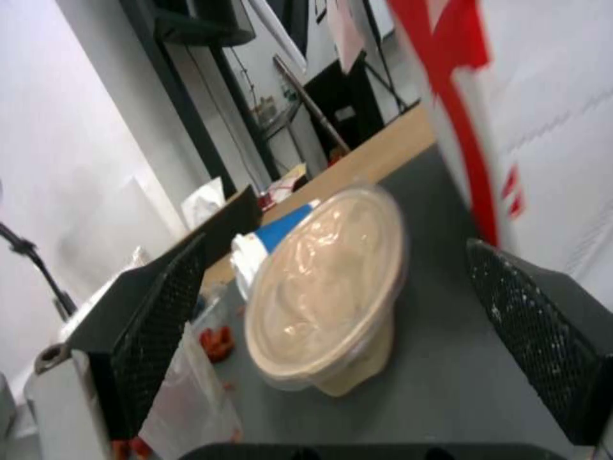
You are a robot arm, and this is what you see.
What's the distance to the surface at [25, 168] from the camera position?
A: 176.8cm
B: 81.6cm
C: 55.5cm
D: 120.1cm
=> B: 81.6cm
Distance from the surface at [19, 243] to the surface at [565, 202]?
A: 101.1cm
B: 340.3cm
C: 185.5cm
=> A: 101.1cm
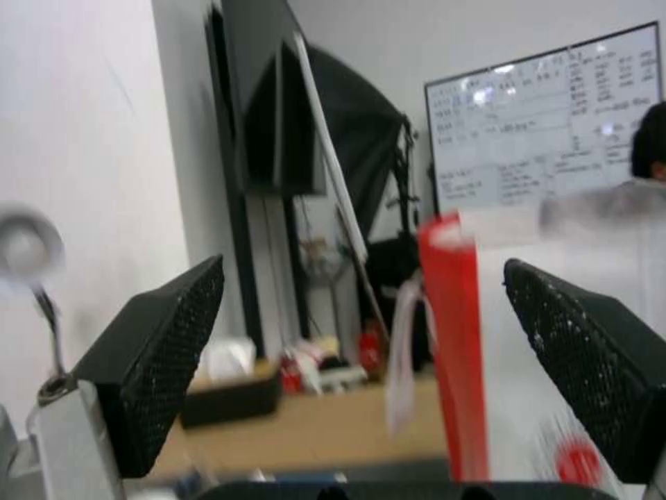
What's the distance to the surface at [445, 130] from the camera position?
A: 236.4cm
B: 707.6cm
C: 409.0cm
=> A: 236.4cm
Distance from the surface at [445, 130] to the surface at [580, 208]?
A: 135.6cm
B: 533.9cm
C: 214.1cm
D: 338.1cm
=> C: 214.1cm
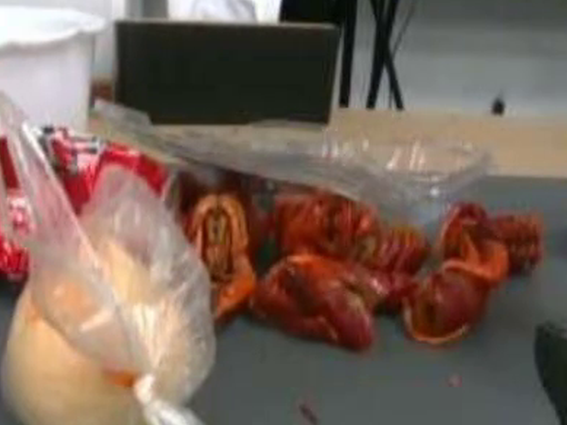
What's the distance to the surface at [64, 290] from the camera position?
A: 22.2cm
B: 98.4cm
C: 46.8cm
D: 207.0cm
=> A: 22.2cm
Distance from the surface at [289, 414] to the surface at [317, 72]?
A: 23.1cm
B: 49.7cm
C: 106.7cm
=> B: 49.7cm
